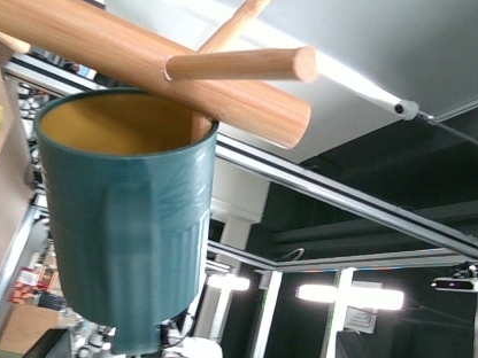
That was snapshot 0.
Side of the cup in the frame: left.
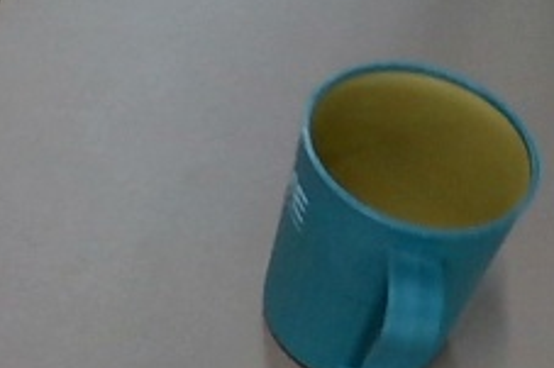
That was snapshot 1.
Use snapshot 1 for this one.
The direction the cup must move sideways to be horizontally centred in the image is left.
